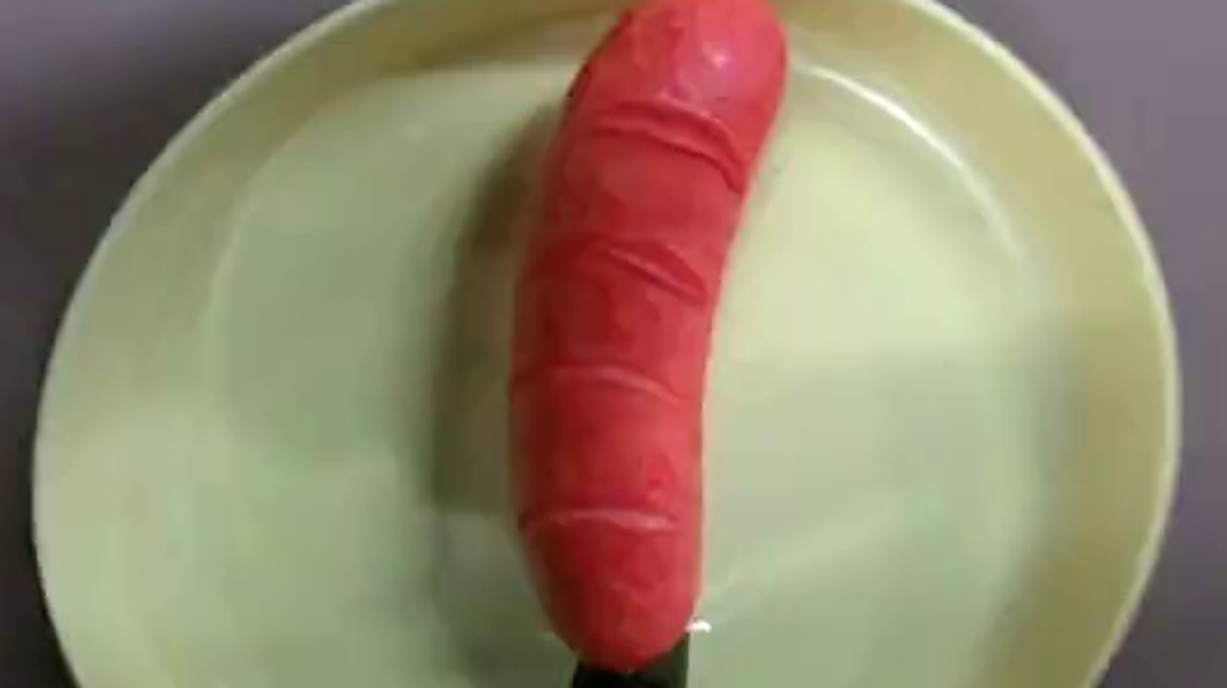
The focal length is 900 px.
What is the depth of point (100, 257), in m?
0.127
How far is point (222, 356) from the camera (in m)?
0.141
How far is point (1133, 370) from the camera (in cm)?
16.1
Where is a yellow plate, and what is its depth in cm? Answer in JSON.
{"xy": [280, 552], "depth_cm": 15.3}
